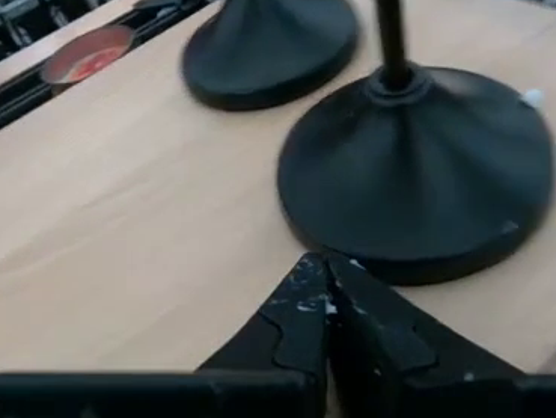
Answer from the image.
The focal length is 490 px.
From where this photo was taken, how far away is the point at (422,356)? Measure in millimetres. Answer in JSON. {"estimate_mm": 62}
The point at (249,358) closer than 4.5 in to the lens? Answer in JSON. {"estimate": true}
